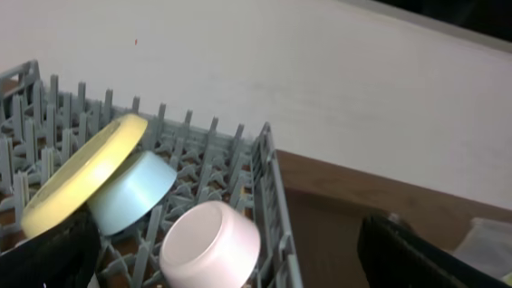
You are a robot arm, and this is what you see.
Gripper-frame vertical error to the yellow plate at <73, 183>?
Down 0.100 m.
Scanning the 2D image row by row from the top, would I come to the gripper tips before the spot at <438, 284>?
Yes.
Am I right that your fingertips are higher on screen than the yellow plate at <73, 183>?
No.
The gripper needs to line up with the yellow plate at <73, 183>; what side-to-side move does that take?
Left 0.143 m.
